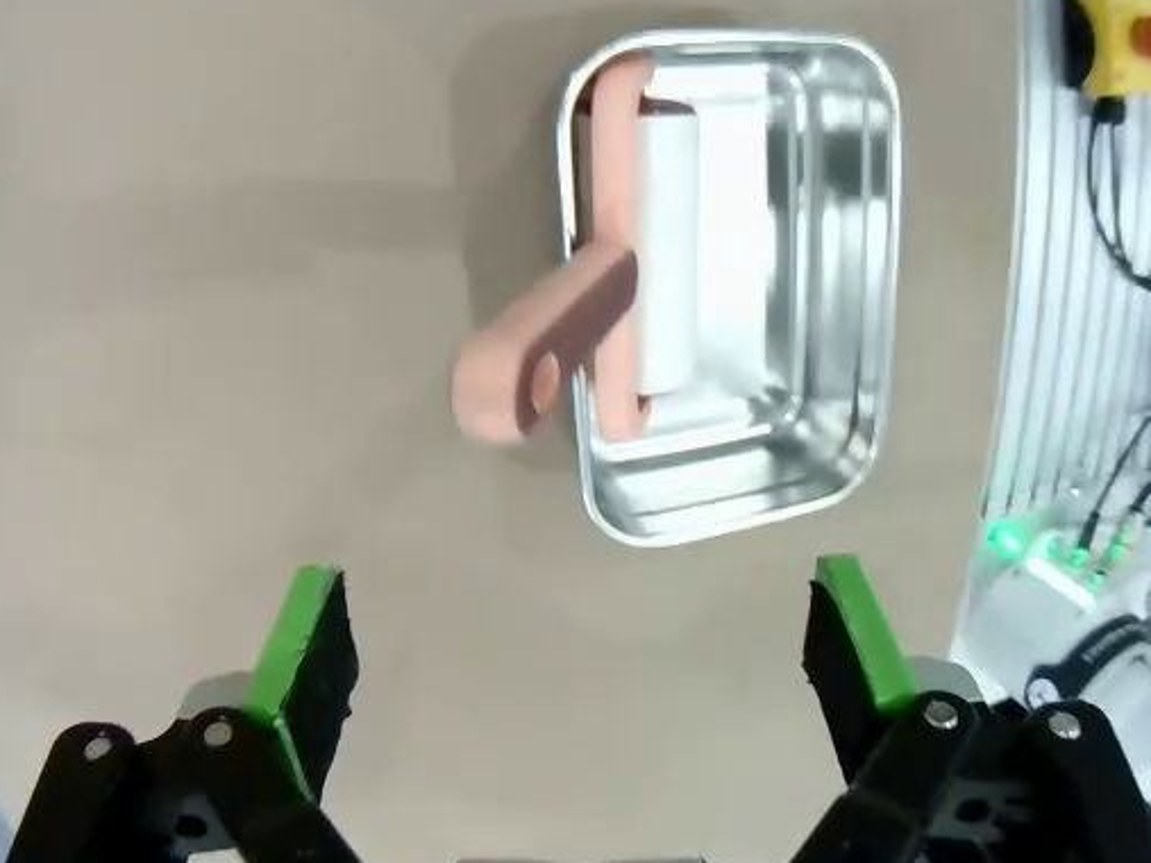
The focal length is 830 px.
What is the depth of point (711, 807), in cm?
46.0
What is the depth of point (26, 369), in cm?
28.2
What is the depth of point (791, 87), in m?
0.315
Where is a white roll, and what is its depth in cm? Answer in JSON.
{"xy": [668, 135], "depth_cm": 26.8}
